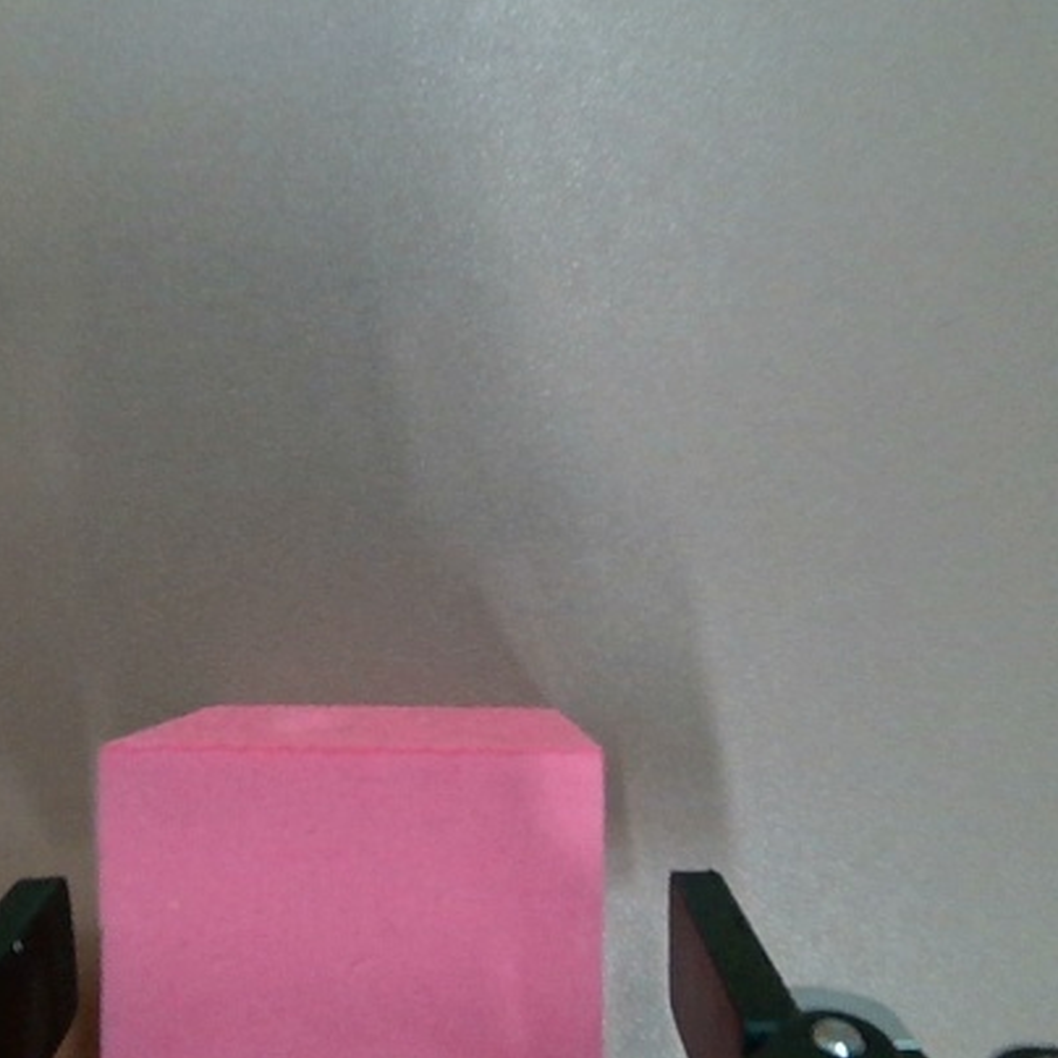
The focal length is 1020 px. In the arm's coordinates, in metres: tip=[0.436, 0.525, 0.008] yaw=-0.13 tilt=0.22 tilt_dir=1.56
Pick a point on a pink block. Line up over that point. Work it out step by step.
Pink block: at (357, 894)
Spot straight below the gripper: (374, 889)
Offset right in the picture ≈ 0.002 m
Offset up in the picture ≈ 0.011 m
Picture right, in the arm's axes = (cos(yaw), sin(yaw)) = (cos(-0.13), sin(-0.13)) = (0.992, -0.130)
Picture up, in the arm's axes = (-sin(yaw), cos(yaw)) = (0.130, 0.992)
Move = offset right · picture right + offset up · picture up = 0.002 · (0.992, -0.130) + 0.011 · (0.130, 0.992) = (0.003, 0.011) m
Target = tip + move = (0.436, 0.525) + (0.003, 0.011) = (0.439, 0.536) m
Distance to move = √(0.003² + 0.011²) = 0.011 m
Lined up before the move (within 0.02 m)? 0.011 < 0.02, so yes
